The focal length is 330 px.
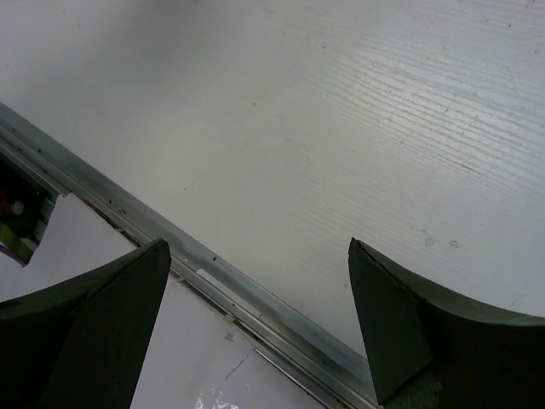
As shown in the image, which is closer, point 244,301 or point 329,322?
point 329,322

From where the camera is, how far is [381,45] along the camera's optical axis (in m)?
0.245

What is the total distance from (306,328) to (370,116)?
177 millimetres

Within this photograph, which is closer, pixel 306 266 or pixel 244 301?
pixel 306 266

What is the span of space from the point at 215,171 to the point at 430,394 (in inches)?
10.14

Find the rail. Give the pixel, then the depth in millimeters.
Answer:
[255,307], 300 millimeters

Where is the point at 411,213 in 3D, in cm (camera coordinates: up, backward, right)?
(-0.3, -23.7, 9.9)

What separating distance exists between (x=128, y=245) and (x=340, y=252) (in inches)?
8.64

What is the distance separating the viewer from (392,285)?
9.6 cm

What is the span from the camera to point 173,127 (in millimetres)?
324

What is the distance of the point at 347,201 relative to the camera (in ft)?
0.839

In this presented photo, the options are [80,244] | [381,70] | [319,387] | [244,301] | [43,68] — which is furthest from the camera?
[43,68]

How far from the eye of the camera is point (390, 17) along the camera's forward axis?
9.52 inches

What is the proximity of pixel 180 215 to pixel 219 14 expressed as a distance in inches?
7.42

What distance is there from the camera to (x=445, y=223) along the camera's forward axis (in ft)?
0.749

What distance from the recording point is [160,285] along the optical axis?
0.450 feet

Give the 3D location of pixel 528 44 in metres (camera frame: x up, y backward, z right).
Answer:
(0.104, -0.209, 0.161)

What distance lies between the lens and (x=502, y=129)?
0.214 meters
